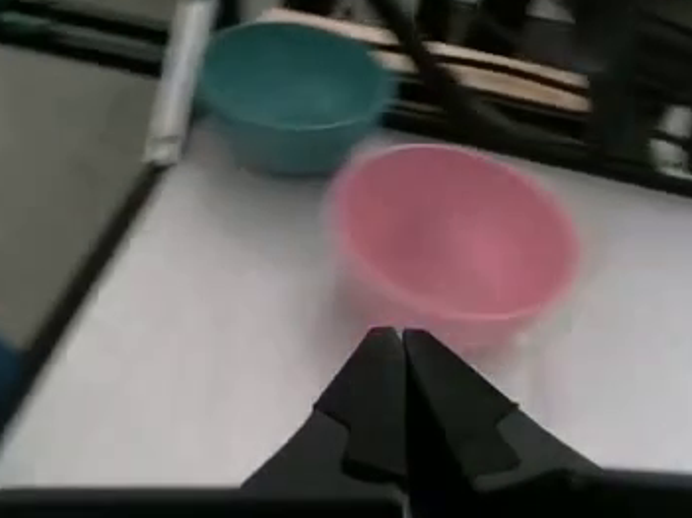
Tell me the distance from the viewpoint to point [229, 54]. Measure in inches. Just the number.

20

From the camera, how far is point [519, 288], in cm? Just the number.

42

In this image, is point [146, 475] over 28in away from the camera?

no

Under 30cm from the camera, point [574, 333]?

no

